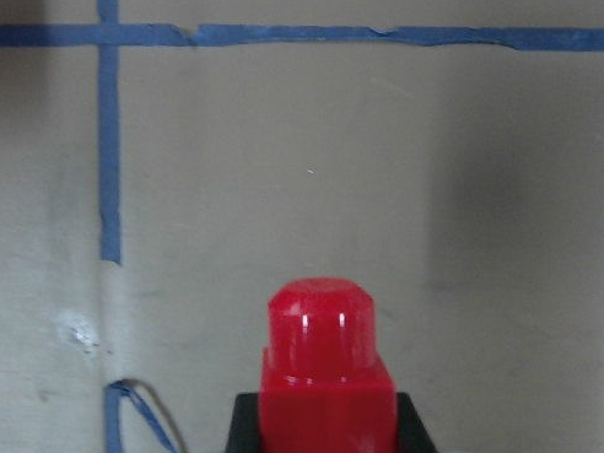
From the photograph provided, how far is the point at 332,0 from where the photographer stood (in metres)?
0.254

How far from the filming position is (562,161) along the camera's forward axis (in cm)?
25.9

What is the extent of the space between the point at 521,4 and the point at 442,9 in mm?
34

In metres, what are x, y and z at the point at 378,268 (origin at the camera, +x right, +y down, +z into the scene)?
(0.035, 0.019, 0.266)

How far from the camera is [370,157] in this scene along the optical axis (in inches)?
10.27

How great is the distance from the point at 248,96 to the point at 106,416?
170 millimetres

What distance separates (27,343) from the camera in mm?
275

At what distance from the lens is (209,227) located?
0.873 feet

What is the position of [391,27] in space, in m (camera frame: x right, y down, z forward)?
(0.039, -0.088, 0.255)

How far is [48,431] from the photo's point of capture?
280 mm

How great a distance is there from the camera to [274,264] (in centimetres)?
26.7

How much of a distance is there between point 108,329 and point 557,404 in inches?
8.47

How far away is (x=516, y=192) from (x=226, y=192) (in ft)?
0.431

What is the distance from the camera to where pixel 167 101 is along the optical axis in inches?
10.25

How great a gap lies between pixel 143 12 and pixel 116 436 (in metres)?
0.203

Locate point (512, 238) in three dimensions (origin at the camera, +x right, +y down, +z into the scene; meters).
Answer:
(0.095, 0.006, 0.263)

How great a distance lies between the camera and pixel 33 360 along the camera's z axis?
0.905ft

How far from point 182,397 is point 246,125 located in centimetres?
13.4
